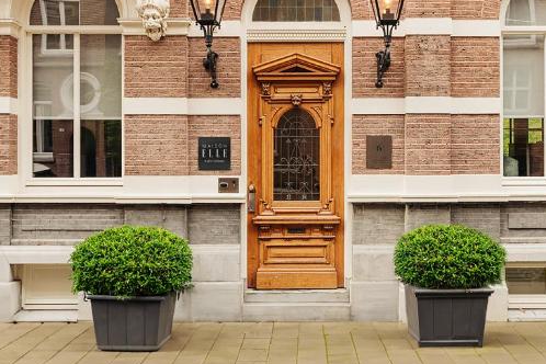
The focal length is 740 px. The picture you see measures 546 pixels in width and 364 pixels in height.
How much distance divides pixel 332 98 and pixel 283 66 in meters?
0.72

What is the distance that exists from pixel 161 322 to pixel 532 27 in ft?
18.2

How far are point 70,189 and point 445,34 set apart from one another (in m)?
4.88

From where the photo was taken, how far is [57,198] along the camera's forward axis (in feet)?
29.3

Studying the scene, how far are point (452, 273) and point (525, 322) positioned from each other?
1867 mm

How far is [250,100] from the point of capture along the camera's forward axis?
29.5 feet

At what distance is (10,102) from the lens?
348 inches

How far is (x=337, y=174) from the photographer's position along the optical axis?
9074 mm

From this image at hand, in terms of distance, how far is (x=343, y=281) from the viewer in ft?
30.1

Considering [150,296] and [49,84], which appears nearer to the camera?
[150,296]

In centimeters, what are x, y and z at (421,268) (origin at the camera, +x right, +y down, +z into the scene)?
(155, 88, 773)

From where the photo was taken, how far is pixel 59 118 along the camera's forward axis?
30.1ft

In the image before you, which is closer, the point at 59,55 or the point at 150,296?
the point at 150,296

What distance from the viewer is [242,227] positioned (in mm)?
8978

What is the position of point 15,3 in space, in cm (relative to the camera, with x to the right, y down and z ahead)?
(-311, -216, 886)

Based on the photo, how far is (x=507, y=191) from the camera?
883 cm

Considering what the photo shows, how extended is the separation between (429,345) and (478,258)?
106 cm

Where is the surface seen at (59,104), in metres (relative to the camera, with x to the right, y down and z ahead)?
(-2.64, -0.97, 9.19)

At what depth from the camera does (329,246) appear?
361 inches

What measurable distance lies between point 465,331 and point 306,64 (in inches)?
139
